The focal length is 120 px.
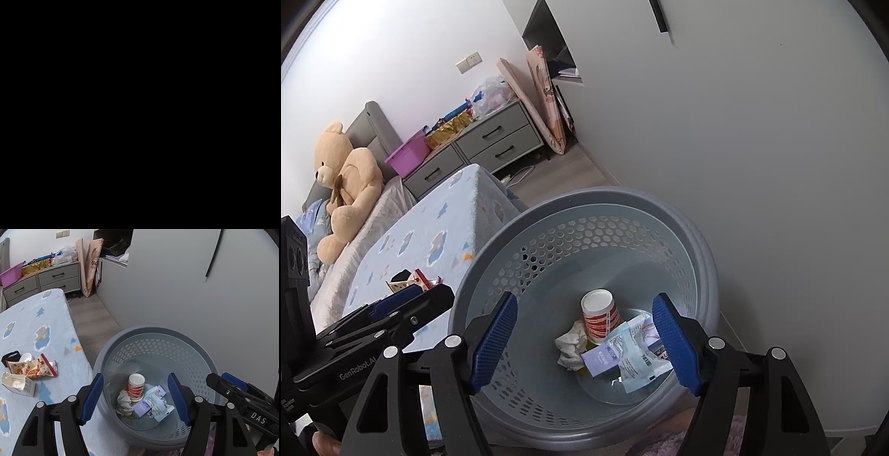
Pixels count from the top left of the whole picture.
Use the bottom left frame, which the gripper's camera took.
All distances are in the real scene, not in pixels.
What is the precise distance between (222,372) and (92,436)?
0.42 metres

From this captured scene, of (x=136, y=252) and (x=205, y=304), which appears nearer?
(x=205, y=304)

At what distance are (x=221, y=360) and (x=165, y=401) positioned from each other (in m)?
0.25

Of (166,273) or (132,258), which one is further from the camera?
(132,258)

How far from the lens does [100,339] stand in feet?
2.81

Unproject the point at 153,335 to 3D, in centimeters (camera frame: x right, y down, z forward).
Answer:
(3.4, -1.9, 29.0)

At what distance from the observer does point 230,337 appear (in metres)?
0.28

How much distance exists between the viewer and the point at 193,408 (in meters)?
0.07

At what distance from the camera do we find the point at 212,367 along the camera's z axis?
0.750 ft

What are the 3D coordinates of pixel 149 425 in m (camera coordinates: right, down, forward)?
(0.038, 0.286, 0.327)

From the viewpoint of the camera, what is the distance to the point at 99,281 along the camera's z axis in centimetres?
110.9

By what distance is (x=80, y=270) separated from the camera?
0.94 meters

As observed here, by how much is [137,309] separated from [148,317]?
0.10m

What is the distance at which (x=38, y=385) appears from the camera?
14.7 cm

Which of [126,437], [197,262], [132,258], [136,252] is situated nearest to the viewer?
[126,437]

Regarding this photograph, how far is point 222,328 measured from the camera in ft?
0.98

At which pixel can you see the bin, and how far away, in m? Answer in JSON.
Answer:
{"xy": [115, 340], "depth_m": 0.224}

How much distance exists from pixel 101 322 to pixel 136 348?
2.547 feet
